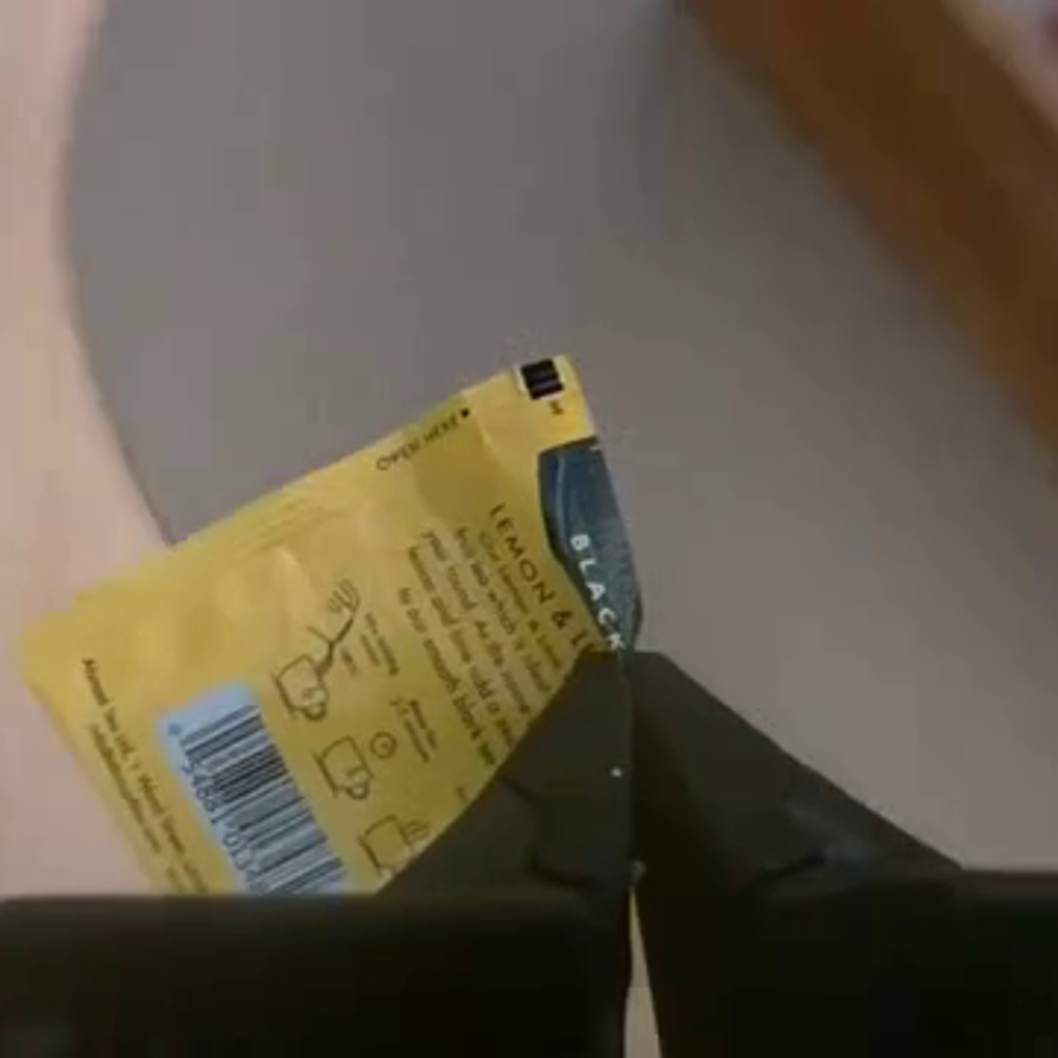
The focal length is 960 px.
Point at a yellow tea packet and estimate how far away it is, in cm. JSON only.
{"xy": [348, 677], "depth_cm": 10.9}
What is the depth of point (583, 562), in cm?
10.7
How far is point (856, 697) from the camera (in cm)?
17.5
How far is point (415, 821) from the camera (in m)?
0.107
